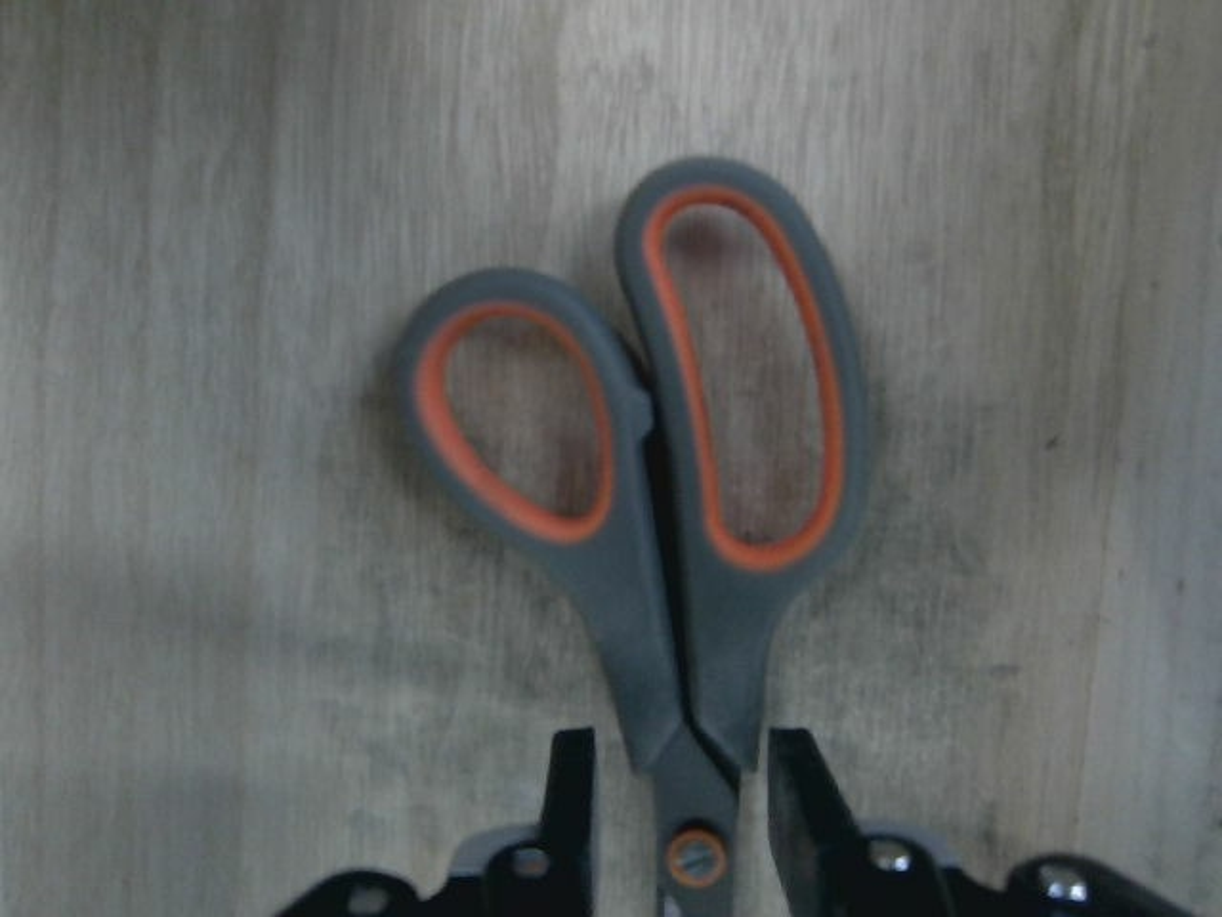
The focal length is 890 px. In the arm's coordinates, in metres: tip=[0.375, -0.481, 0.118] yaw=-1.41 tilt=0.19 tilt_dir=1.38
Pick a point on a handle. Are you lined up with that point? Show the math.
Handle: at (739, 583)
Where the gripper would land: (680, 780)
Error right in the picture ≈ 0.011 m
Error up in the picture ≈ 0.037 m
Picture right, in the arm's axes = (cos(yaw), sin(yaw)) = (cos(-1.41), sin(-1.41)) = (0.160, -0.987)
Picture up, in the arm's axes = (-sin(yaw), cos(yaw)) = (0.987, 0.160)
Move = error right * picture right + error up * picture up = 0.011 * (0.160, -0.987) + 0.037 * (0.987, 0.160) = (0.038, -0.005) m
Goal = tip + move = (0.375, -0.481) + (0.038, -0.005) = (0.413, -0.486) m
Distance to move = sqrt(0.038^2 + (-0.005)^2) = 0.038 m
Lined up (within 0.02 m)? 0.038 >= 0.02, so no
